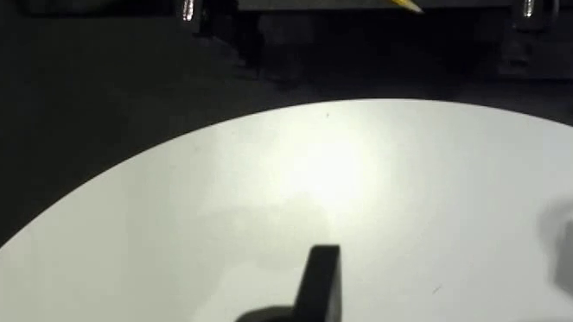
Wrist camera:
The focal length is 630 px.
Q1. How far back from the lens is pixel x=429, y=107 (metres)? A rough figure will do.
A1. 0.50 m.

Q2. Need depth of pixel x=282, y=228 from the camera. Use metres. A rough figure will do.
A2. 0.54 m.

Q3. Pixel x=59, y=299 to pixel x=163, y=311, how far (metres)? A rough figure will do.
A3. 0.10 m.

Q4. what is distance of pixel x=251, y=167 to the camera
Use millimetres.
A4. 543 mm.

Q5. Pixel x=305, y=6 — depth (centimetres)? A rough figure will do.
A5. 50 cm.

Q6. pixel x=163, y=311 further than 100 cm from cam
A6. No.

